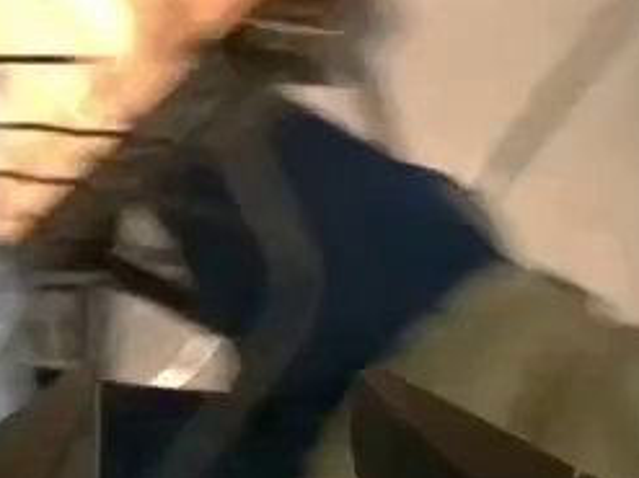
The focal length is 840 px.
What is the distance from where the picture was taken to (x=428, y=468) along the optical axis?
8.6 centimetres

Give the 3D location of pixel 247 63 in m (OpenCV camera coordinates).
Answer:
(-0.032, -0.076, 0.364)

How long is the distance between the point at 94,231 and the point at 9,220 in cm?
4.2

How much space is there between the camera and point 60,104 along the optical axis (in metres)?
0.30

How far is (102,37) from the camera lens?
31.1 centimetres

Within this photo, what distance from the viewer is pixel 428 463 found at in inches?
3.36

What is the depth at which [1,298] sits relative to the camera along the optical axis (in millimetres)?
302

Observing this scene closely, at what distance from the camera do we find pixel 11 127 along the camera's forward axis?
29.0cm

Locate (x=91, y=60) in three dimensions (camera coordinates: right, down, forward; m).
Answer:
(-0.087, -0.068, 0.311)

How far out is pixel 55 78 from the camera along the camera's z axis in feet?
0.98

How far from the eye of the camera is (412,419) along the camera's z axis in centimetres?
9.2

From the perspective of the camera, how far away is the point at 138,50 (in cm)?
32.8

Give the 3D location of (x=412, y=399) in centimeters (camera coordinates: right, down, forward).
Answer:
(1.0, 1.8, 9.8)
